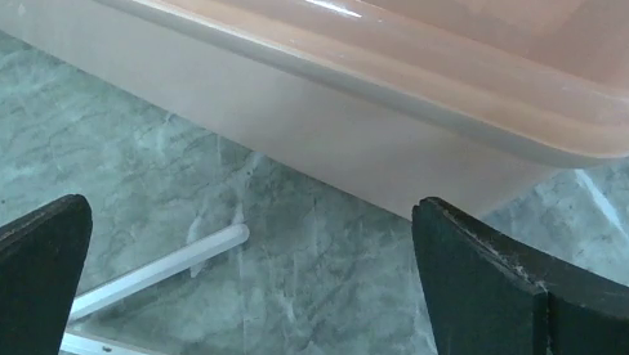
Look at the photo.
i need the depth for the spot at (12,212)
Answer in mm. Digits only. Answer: 208
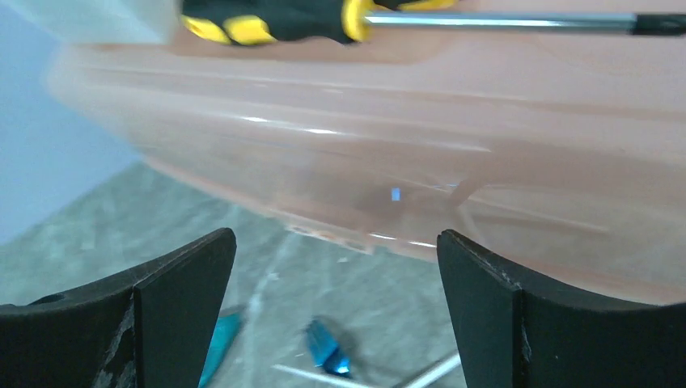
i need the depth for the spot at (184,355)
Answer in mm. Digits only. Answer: 104
